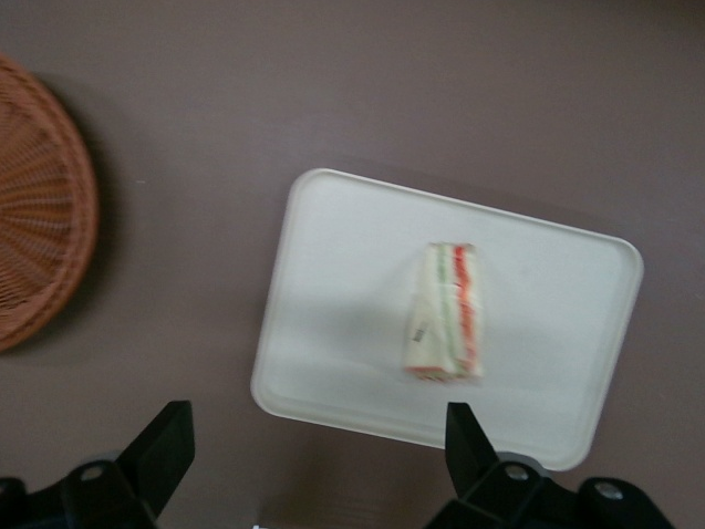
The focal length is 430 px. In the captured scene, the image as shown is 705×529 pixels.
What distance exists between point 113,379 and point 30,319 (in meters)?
0.100

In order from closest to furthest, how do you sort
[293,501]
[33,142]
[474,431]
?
[474,431]
[33,142]
[293,501]

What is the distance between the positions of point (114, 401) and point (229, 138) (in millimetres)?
306

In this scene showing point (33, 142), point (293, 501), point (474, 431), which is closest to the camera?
point (474, 431)

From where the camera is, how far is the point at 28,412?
0.457 meters

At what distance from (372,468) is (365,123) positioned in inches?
14.78

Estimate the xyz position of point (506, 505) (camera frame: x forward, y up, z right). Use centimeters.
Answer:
(9.1, -5.2, 3.3)

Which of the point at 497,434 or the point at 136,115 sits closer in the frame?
the point at 136,115

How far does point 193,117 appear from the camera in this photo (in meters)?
0.435

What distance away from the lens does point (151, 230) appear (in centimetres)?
44.4

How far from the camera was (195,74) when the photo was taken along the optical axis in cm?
43.1

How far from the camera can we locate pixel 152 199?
1.446ft

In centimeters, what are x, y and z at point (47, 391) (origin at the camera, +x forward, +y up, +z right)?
(45.5, -13.5, -32.6)

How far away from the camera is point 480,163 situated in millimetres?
448

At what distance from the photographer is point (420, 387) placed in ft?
1.538

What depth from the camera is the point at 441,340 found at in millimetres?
442

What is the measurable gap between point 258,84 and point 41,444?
0.447 m

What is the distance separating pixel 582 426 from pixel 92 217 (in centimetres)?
55.5

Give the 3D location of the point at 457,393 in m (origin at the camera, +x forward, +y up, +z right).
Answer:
(0.471, -0.143, 0.116)

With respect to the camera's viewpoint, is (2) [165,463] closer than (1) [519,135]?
Yes

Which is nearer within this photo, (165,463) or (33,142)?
(165,463)

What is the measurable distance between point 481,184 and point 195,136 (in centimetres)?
29.9

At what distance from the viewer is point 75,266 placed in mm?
395
